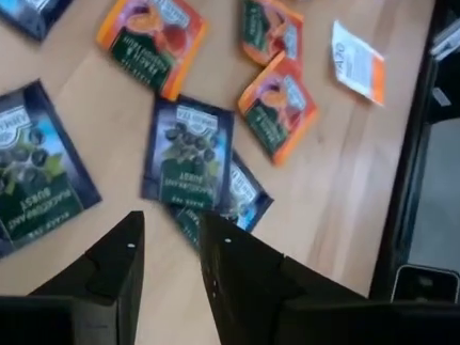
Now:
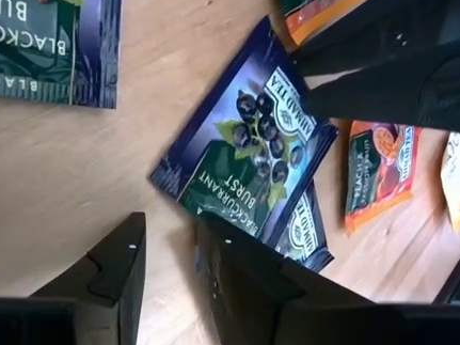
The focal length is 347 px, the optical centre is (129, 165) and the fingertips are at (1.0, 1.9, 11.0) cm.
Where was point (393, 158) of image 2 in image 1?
[285, 102]
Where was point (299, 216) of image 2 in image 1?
[234, 178]
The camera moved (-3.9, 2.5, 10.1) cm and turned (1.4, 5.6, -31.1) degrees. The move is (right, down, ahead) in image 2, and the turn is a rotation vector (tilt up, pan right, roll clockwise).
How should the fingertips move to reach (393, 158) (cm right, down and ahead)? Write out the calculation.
Match in image 1: (285, 102)
Lens distortion: small
With the camera's turn undone = (285, 102) rotated by (-1.4, -5.6, 31.1) degrees = (254, 190)
Parallax in x = 254 - 393 = -139 px
Pixels from centre = 254 - 129 = 125 px
Depth = (focal length · move right - pixels from centre · move ahead) / parallax = (347 · (-3.9) - 125 · 10.1) / (-139) = (-1353.3 - 1262.5) / (-139) = -2615.8 / (-139) = 18.8 cm
Right of the camera ≈ 14.5 cm
Down from the camera ≈ -0.4 cm
Offset = (right, down, depth) - fingertips = (14.5, -0.4, 18.8) - (1.0, 1.9, 11.0) = (13.5, -2.3, 7.8) cm
If I closed now, would that point be between the fingertips? no
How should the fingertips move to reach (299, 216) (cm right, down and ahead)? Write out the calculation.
Match in image 1: (234, 178)
Lens distortion: small
With the camera's turn undone = (234, 178) rotated by (-1.4, -5.6, 31.1) degrees = (176, 228)
Parallax in x = 176 - 299 = -123 px
Pixels from centre = 176 - 129 = 47 px
Depth = (focal length · move right - pixels from centre · move ahead) / parallax = (347 · (-3.9) - 47 · 10.1) / (-123) = (-1353.3 - 474.7) / (-123) = -1828 / (-123) = 14.9 cm
Right of the camera = (x - centre x) · depth / focal length = (299 - 129) · 14.9 / 347 = 7.3 cm
Down from the camera = (y - centre y) · depth / focal length = (216 - 165) · 14.9 / 347 = 2.2 cm
Offset = (right, down, depth) - fingertips = (7.3, 2.2, 14.9) - (1.0, 1.9, 11.0) = (6.3, 0.3, 3.9) cm
If I closed now, would that point be between the fingertips? no
